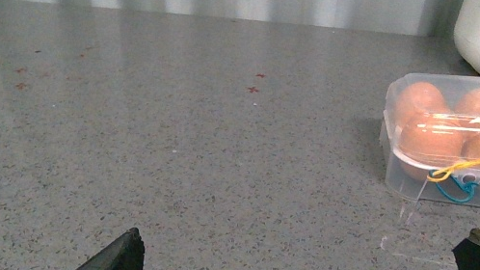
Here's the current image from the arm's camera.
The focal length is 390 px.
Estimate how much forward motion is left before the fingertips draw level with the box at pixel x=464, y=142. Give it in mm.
154 millimetres
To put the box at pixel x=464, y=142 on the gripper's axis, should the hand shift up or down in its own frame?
down
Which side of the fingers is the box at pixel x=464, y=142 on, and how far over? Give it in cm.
right 12.6 centimetres
